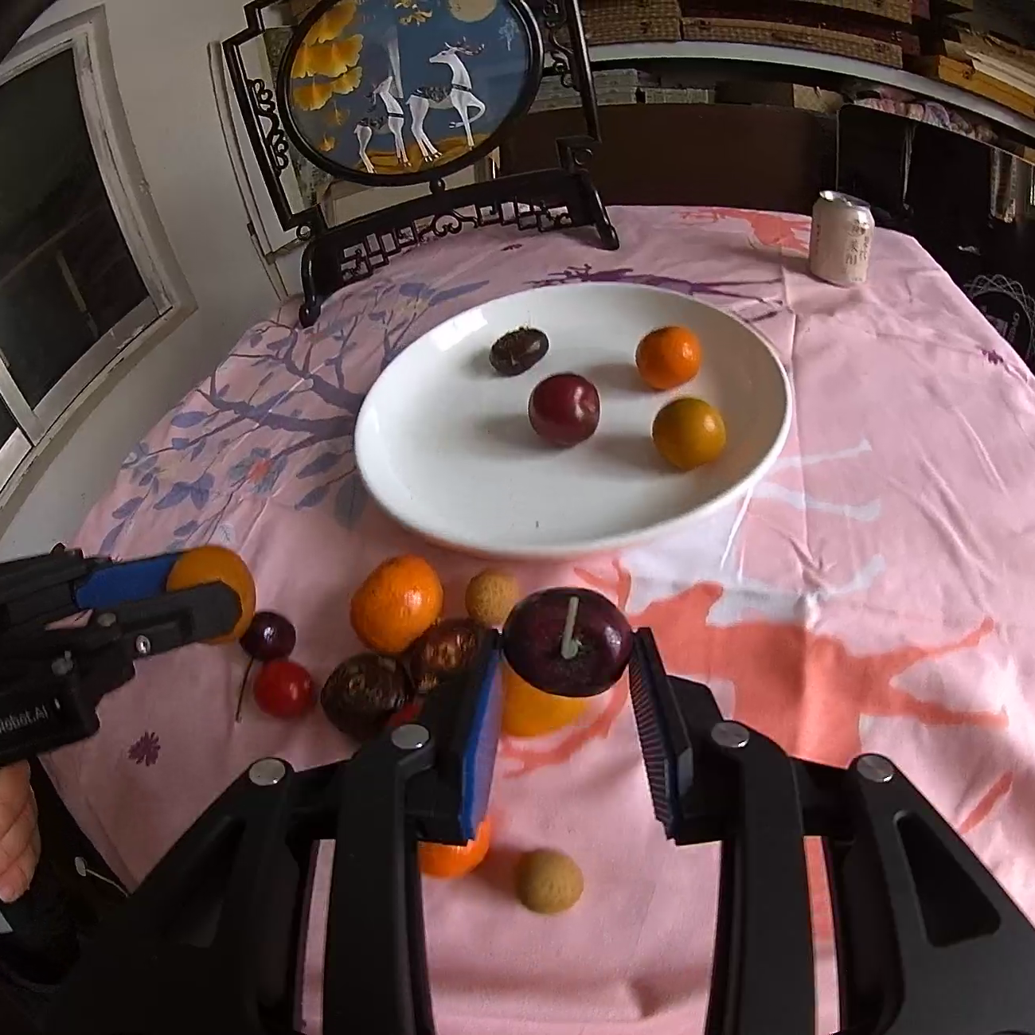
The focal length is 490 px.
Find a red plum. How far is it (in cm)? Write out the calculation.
Location: (564, 408)
Opposite edges: (564, 373), (564, 447)
Apparent size = 447 - 373 = 74 px
Real size ≈ 4.0 cm
Depth = focal length × real size / apparent size = 490 × 4.0 / 74 = 26.5 cm
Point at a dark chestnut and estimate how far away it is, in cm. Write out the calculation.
Location: (517, 352)
Opposite edges: (493, 367), (544, 333)
Apparent size = √((544 - 493)² + (367 - 333)²) = 61 px
Real size ≈ 4.2 cm
Depth = focal length × real size / apparent size = 490 × 4.2 / 61 = 33.7 cm
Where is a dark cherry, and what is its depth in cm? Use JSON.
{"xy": [569, 652], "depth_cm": 10.7}
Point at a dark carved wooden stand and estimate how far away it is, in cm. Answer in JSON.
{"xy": [459, 227], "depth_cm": 51.7}
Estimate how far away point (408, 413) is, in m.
0.304
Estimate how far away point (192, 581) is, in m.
0.130
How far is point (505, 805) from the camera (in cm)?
16.4
